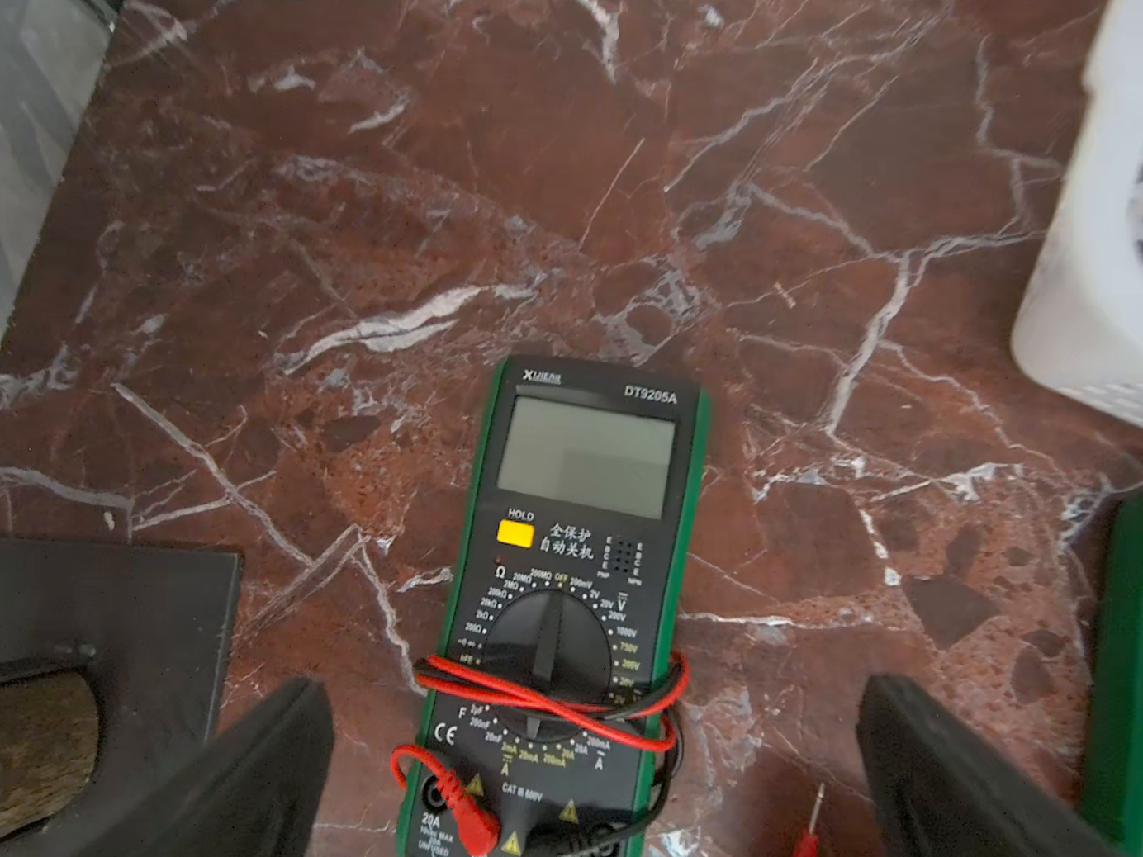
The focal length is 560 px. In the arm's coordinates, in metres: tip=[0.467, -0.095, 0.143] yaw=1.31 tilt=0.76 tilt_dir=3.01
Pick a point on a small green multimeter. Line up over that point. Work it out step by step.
Small green multimeter: pixel (568, 576)
Going straight down, the gripper lands at: (628, 633)
Offset right in the image ≈ -0.020 m
Offset up in the image ≈ 0.017 m
Image right, in the arm's axes = (cos(yaw), sin(yaw)) = (cos(1.31), sin(1.31)) = (0.258, 0.966)
Image up, in the arm's axes = (-sin(yaw), cos(yaw)) = (-0.966, 0.258)
Move = offset right · image right + offset up · image up = -0.020 · (0.258, 0.966) + 0.017 · (-0.966, 0.258) = (-0.022, -0.015) m
Goal = tip + move = (0.467, -0.095) + (-0.022, -0.015) = (0.445, -0.110) m
Distance to move = √((-0.022)² + (-0.015)²) = 0.027 m
Lined up before the move (within 0.02 m)? 0.027 ≥ 0.02, so no
